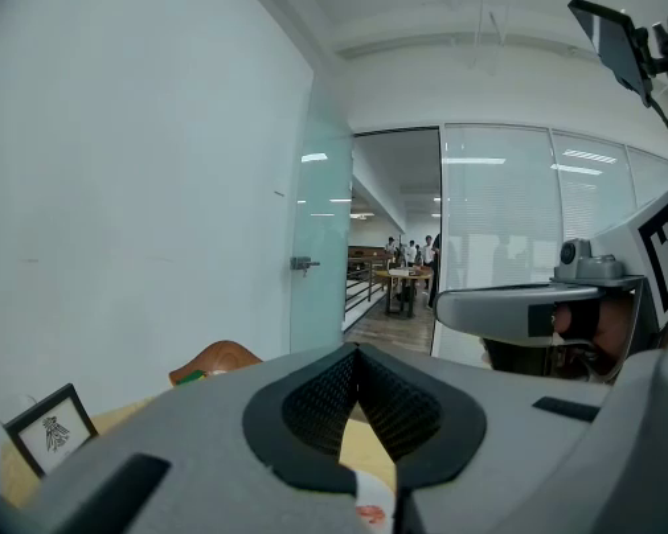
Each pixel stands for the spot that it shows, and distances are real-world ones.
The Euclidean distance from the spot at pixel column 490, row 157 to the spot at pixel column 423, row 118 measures 73 centimetres.
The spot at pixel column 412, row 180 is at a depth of 244 centimetres.
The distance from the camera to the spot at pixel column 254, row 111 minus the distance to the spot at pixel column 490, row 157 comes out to -46 centimetres.
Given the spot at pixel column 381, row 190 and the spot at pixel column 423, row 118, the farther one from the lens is the spot at pixel column 381, row 190.
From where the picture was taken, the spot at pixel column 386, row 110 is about 162 centimetres away.
